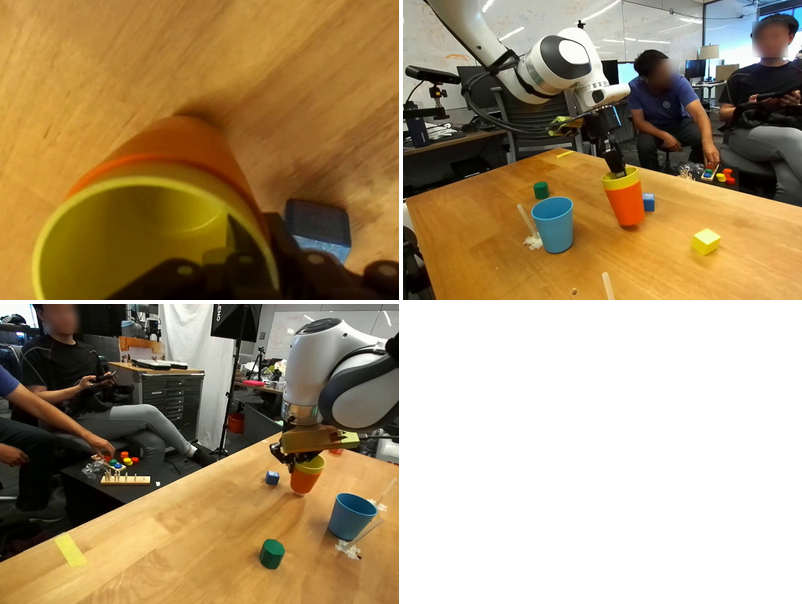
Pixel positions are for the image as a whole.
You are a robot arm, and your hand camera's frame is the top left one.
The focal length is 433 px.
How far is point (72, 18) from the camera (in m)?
0.21
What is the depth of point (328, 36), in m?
0.19
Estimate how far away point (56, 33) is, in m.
0.22
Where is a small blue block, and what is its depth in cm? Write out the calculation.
Position in the image: (317, 227)
Endpoints: (284, 214), (351, 239)
Apparent span = sqrt((351 - 284)^2 + (239 - 214)^2) = 72 px
Physical span: about 3.6 cm
Distance from the camera = focal length * physical span / apparent span = 433 * 3.6 / 72 = 21.6 cm
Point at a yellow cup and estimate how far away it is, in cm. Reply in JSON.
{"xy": [126, 242], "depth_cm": 21.0}
